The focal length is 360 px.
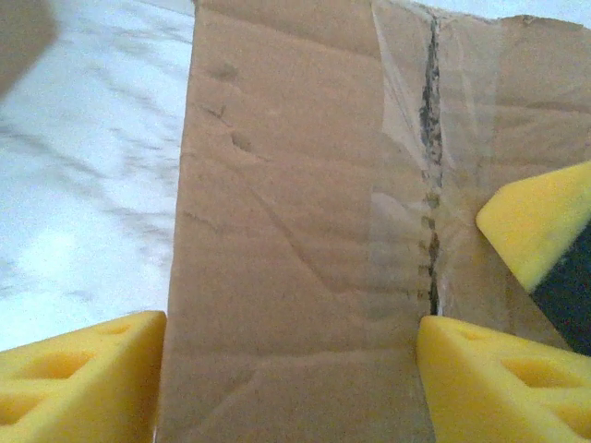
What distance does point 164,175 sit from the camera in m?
0.351

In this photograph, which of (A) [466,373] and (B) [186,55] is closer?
(A) [466,373]

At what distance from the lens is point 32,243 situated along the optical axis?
29.3 centimetres

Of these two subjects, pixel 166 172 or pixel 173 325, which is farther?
pixel 166 172

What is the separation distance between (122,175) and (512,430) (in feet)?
1.148

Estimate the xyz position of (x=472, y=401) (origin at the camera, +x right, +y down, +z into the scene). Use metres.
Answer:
(0.035, 0.036, 0.070)

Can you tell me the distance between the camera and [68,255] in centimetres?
29.8

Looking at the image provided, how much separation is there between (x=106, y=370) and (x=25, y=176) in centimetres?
32.2

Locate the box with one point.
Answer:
(295, 185)

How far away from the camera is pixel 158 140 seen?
1.189 feet

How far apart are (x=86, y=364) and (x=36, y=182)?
312 millimetres

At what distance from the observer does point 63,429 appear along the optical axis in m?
0.054

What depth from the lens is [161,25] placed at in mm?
418

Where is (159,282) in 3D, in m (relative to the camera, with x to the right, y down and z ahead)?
(-0.117, 0.055, 0.313)

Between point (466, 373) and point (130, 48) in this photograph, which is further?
point (130, 48)

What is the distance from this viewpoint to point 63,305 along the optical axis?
283mm

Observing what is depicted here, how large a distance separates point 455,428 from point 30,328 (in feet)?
1.007

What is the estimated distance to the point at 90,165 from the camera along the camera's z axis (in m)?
0.332
